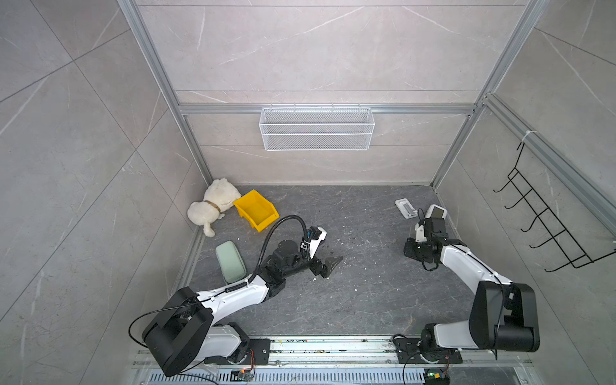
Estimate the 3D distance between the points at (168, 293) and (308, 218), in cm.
63.6
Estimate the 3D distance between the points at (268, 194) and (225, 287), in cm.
70.9
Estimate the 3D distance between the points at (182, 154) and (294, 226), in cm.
56.2
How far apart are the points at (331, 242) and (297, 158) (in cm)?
44.4
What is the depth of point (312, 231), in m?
0.672
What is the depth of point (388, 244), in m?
1.010
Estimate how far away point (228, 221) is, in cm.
109.1
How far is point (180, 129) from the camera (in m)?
0.980
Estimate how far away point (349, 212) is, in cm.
112.2
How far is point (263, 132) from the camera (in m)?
0.900
